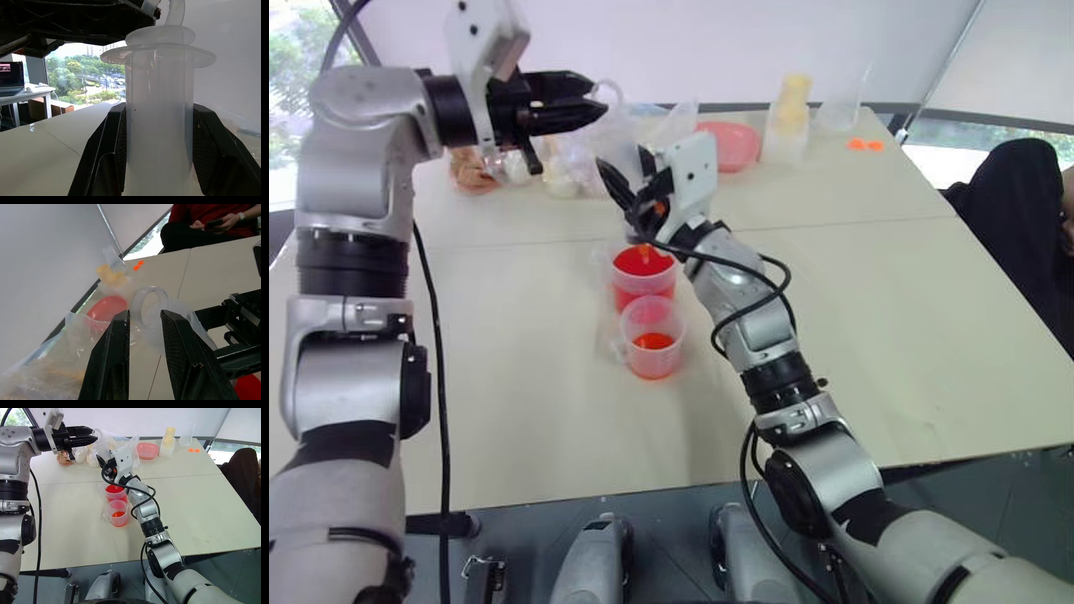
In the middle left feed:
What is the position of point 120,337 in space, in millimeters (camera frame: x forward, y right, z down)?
(68, -4, 15)

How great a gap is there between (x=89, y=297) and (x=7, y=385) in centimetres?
49.8

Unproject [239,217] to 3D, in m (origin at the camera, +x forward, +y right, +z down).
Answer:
(0.865, 0.598, -0.463)

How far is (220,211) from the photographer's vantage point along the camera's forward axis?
3.075 feet

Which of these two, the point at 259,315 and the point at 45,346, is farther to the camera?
the point at 45,346

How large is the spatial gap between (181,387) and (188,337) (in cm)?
2.1

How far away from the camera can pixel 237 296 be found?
0.460 feet

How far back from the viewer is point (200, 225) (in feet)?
2.995

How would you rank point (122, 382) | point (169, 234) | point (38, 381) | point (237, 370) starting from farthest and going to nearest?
point (169, 234) > point (38, 381) > point (237, 370) > point (122, 382)

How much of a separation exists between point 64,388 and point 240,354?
0.332 metres

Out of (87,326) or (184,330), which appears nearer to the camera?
(184,330)

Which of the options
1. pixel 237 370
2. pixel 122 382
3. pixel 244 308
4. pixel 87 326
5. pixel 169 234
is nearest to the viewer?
pixel 122 382

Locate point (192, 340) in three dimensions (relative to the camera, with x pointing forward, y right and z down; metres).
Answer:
(0.067, 0.026, 0.016)

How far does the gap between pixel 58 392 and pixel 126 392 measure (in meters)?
0.322

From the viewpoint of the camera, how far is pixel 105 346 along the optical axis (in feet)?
0.220

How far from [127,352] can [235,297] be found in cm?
12.3

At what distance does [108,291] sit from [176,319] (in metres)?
0.506

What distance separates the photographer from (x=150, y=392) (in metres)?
0.311

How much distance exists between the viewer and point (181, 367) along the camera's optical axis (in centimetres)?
6.6

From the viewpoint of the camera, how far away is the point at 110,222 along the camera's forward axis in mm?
1003

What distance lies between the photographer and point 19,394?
330 millimetres

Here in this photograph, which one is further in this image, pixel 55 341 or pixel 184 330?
pixel 55 341

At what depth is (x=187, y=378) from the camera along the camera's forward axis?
0.061 metres
